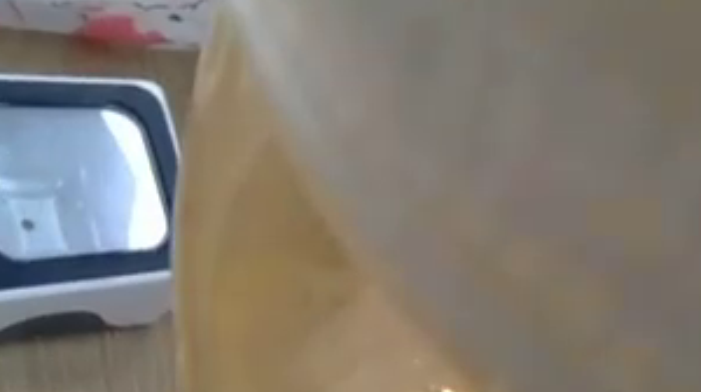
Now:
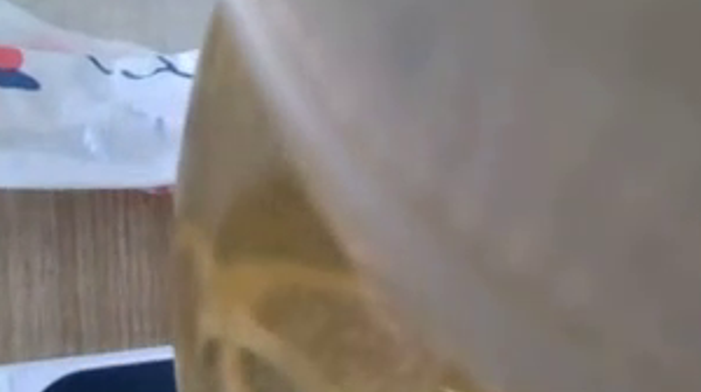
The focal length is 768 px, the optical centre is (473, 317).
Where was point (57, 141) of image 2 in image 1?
out of view
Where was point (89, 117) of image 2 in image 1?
out of view
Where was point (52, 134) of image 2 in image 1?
out of view
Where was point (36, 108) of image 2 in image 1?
out of view
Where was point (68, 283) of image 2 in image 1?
out of view
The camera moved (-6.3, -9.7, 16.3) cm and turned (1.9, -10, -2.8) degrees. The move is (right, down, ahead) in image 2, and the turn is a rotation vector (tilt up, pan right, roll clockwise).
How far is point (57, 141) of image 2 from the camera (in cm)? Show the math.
Same point in image 1: out of view, so can't triangulate
Estimated depth ≈ 18.7 cm
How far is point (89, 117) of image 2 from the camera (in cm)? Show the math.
Same point in image 1: out of view, so can't triangulate
Estimated depth ≈ 19.1 cm
